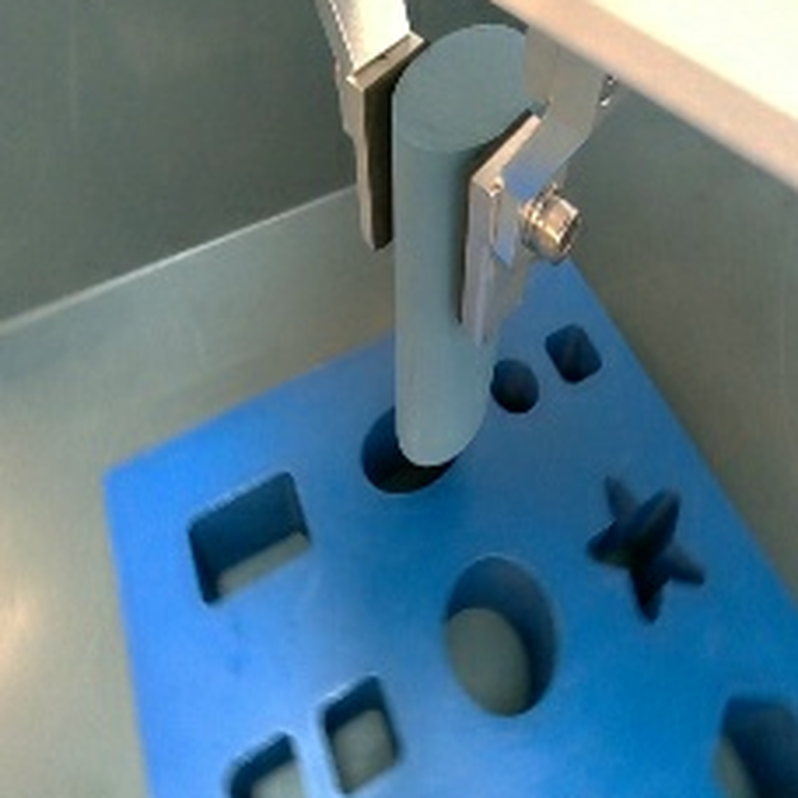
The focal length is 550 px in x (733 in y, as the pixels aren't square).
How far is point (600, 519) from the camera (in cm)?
21.9
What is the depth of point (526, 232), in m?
0.110
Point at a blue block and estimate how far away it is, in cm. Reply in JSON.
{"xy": [631, 715], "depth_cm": 18.7}
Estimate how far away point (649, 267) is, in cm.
30.2
